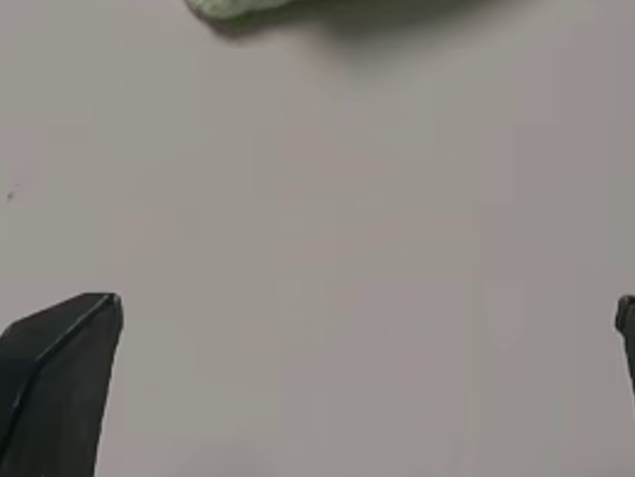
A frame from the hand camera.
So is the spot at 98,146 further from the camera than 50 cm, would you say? No.
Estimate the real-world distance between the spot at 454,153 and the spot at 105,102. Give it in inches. 3.2
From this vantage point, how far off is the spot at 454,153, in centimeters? 22.4
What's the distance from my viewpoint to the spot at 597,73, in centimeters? 24.6
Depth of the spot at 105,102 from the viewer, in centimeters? 21.3
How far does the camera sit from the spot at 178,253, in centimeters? 19.7
